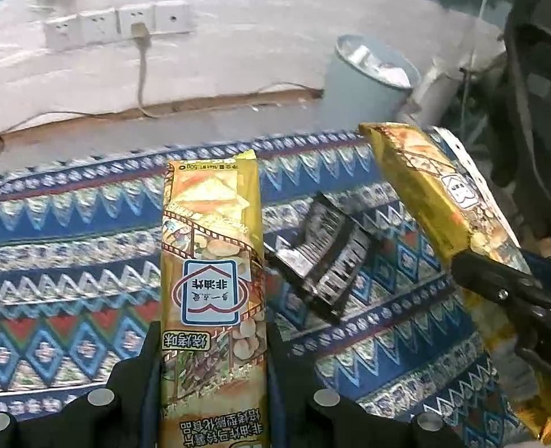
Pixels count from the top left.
Could you estimate how far the black packet at (327, 255) is from the camera?
11.7 inches.
Need depth of the long gold snack packet at (213, 266) from the camera.
4.4 inches.
How far do you reckon the long gold snack packet at (213, 266) is from the black packet at (327, 255)?
7.8 inches.
